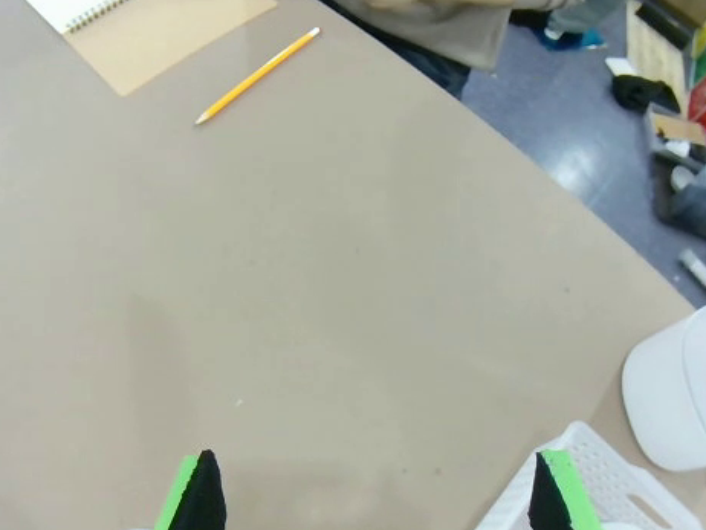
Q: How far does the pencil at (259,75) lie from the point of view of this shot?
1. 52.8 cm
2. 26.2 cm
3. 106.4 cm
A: 1
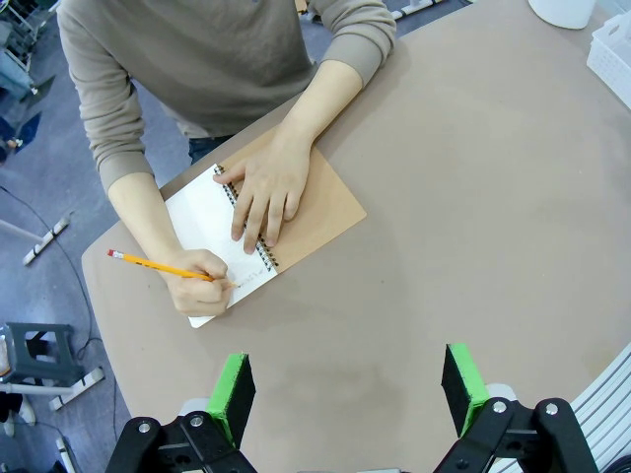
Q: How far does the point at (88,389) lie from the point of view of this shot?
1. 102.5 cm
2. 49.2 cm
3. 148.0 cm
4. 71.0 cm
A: 3
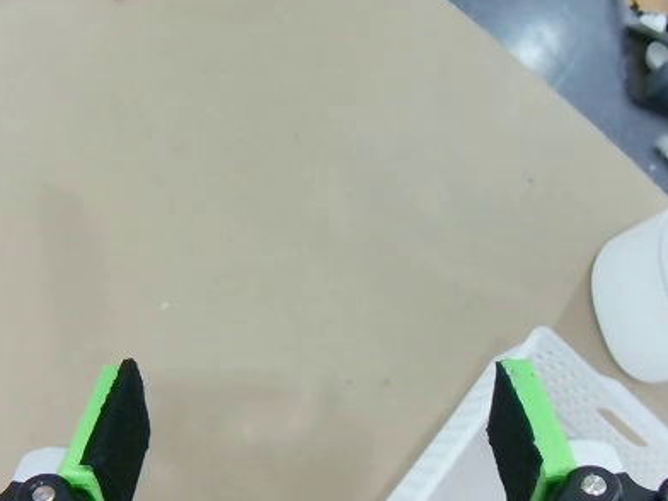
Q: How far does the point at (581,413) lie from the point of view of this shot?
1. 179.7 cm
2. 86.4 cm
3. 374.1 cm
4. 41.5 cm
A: 4
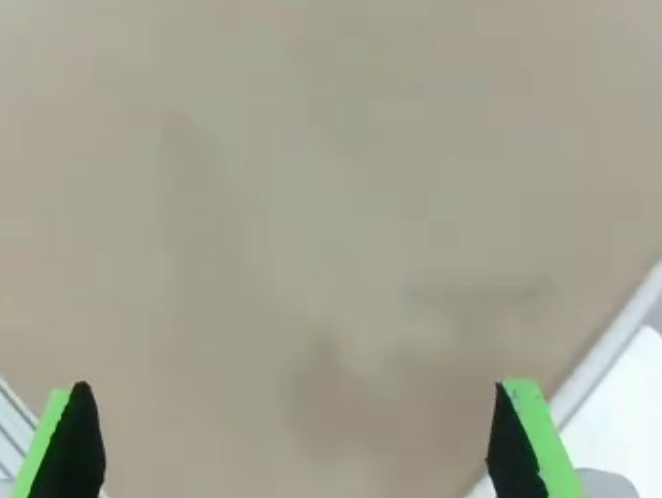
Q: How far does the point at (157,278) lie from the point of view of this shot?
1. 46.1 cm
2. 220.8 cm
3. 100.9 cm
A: 1
